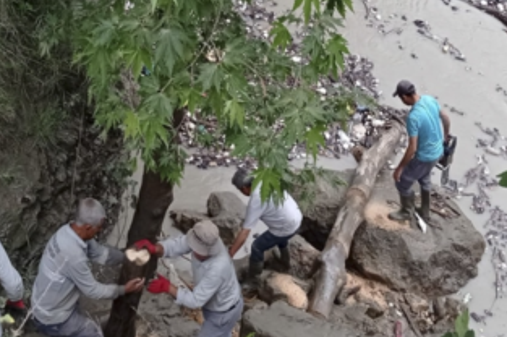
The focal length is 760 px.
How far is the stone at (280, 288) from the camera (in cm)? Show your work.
Edges: (259, 284), (308, 297)
Real size ≈ 38.4 cm
Size in pixels = √((308 - 259)² + (297 - 284)²) = 51 px
Distance from the camera = focal length · real size / size in pixels = 760 · 38.4 / 51 = 572.2 cm
